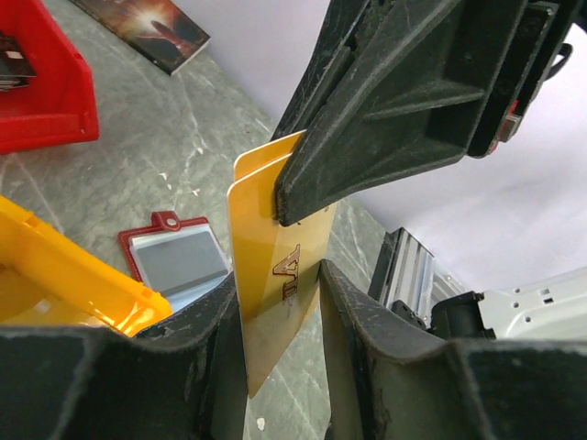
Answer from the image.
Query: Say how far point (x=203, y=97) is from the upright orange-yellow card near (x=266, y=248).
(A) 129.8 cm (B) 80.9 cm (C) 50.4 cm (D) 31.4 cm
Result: (C)
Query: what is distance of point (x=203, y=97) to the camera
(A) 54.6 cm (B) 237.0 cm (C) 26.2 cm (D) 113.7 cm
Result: (A)
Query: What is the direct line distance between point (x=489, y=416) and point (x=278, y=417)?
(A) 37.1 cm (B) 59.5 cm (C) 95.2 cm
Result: (A)
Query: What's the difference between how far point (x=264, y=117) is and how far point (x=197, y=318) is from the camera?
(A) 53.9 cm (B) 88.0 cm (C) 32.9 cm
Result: (A)
